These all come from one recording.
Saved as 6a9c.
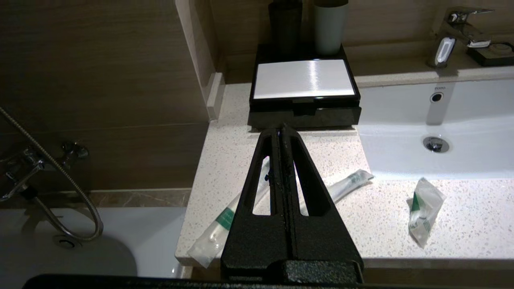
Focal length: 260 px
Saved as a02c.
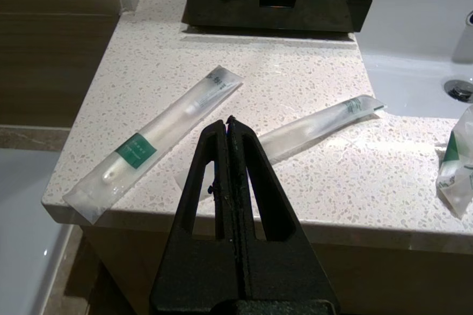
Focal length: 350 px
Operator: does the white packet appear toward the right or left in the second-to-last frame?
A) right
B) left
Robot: A
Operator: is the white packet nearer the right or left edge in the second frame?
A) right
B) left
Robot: B
